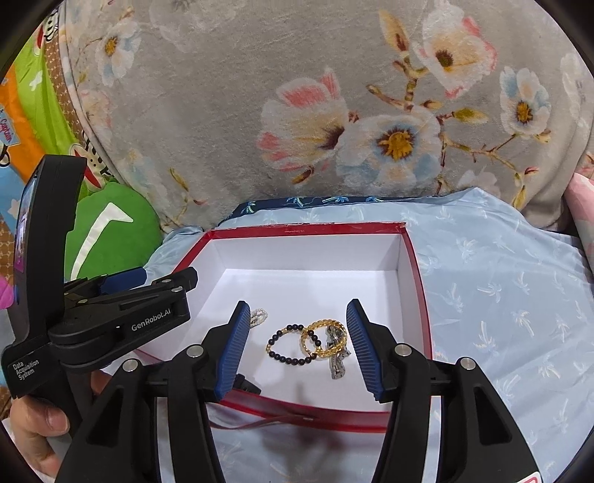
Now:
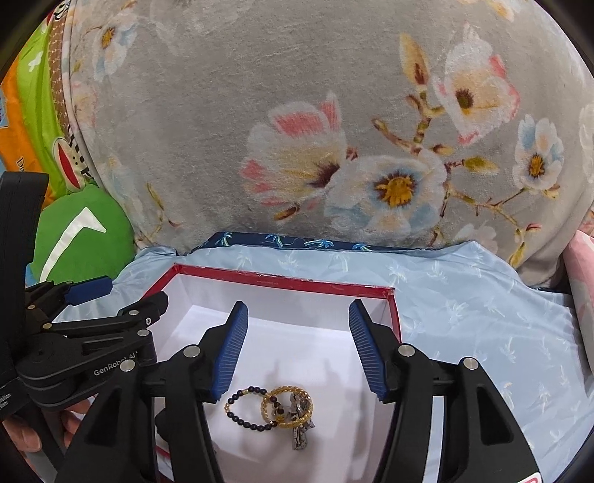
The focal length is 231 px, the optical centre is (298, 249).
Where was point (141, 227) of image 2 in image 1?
[166, 211]
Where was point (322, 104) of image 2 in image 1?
[321, 78]
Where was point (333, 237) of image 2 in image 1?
[347, 194]
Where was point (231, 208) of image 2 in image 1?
[251, 179]
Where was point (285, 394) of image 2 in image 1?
[321, 329]
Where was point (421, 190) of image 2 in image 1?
[419, 142]
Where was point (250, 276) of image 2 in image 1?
[278, 228]
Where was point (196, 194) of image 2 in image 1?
[218, 170]
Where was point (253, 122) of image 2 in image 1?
[263, 99]
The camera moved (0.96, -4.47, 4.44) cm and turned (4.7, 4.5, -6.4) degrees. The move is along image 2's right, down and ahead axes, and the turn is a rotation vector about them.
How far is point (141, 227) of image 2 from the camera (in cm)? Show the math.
In image 1: (166, 211)
Lens distortion: too large to triangulate
Depth ≈ 49.9 cm
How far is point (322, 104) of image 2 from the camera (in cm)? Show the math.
In image 1: (321, 78)
Lens distortion: too large to triangulate
Depth ≈ 27.2 cm
